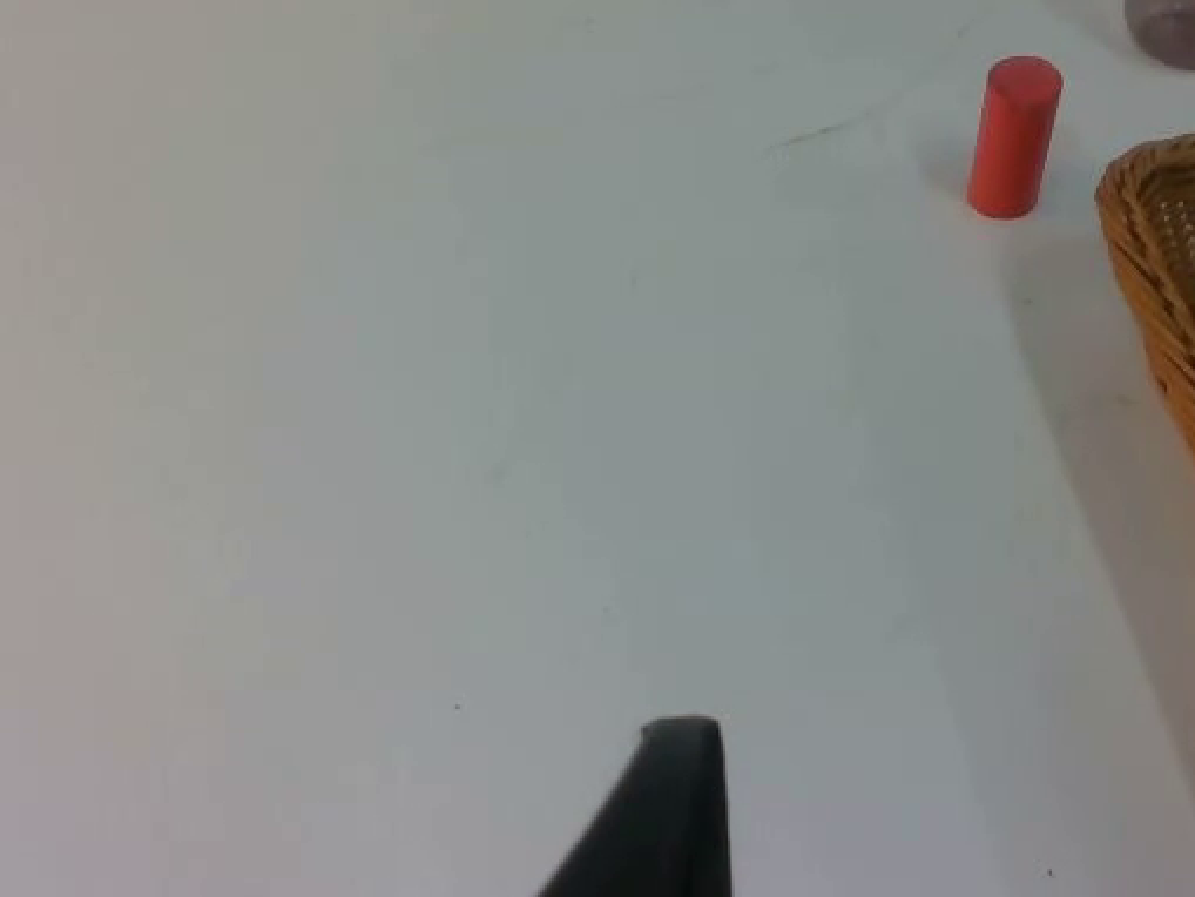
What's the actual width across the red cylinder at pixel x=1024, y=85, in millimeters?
approximately 27 millimeters
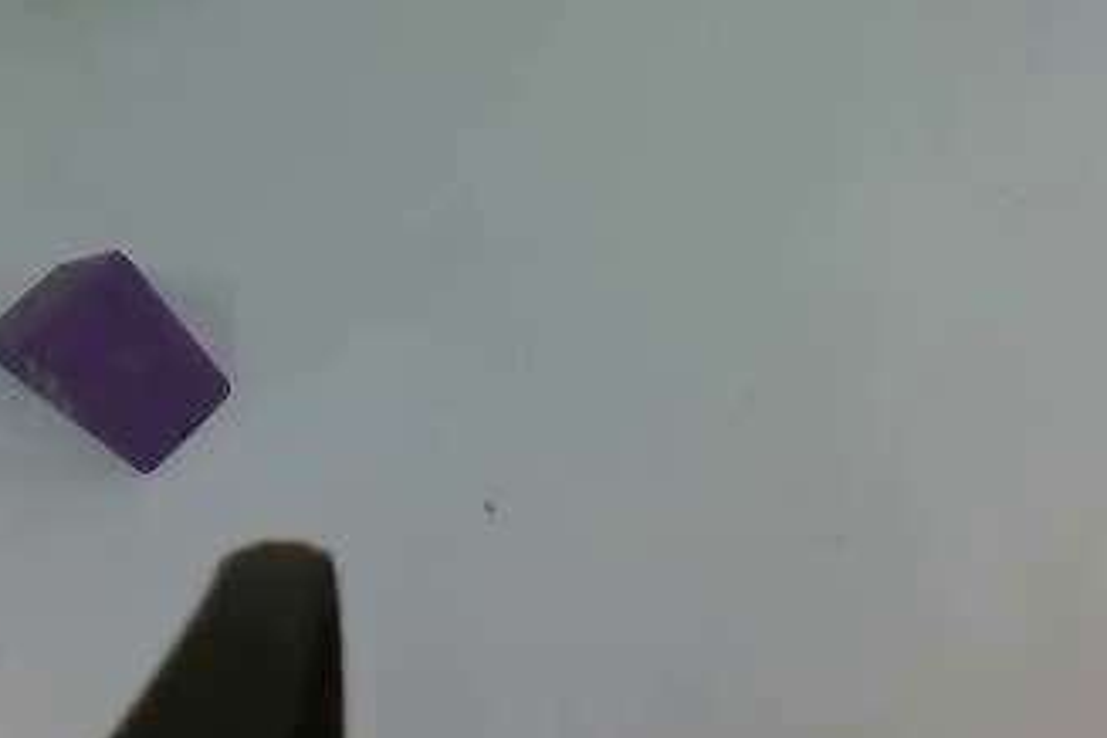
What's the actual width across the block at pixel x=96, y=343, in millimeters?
approximately 32 millimeters
